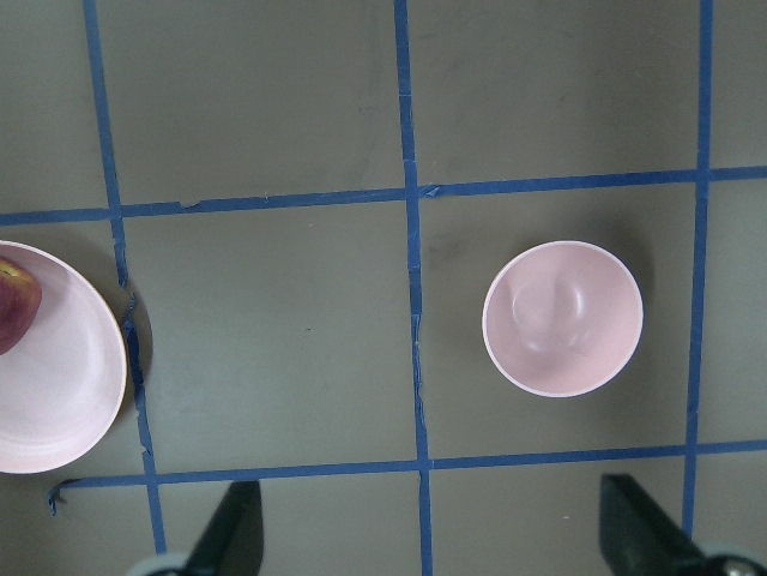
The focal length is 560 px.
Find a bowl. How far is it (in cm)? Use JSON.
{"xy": [563, 312], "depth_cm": 46.0}
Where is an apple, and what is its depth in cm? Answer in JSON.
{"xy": [19, 287], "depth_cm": 41.6}
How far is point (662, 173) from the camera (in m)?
0.445
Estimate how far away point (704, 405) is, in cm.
47.9
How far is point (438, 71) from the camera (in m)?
0.432
